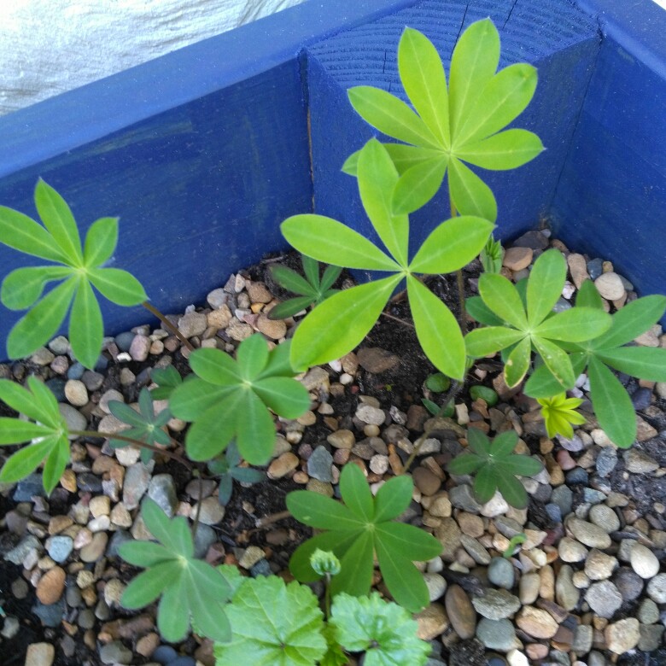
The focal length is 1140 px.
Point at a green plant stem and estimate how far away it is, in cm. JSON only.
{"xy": [135, 443], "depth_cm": 44.3}
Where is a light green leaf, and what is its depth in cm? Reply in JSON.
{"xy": [381, 199], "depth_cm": 39.7}
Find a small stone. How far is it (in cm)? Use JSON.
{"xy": [496, 604], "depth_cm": 45.4}
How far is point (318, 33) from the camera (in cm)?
47.9
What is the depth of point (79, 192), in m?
0.467
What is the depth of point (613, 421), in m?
0.420
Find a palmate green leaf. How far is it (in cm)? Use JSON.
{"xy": [175, 579], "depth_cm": 40.1}
